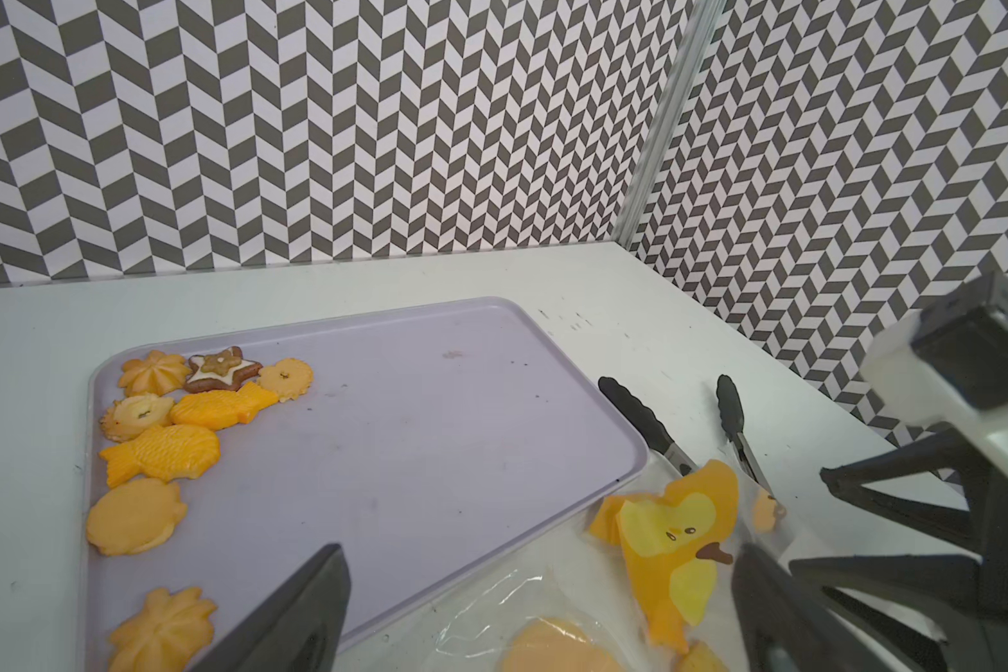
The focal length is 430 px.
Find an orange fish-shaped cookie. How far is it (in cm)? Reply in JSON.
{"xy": [168, 453], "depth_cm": 28.2}
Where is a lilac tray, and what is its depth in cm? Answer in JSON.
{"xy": [451, 437], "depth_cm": 36.8}
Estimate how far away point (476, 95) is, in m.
0.575
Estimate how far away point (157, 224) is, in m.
0.444
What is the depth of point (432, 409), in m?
0.389
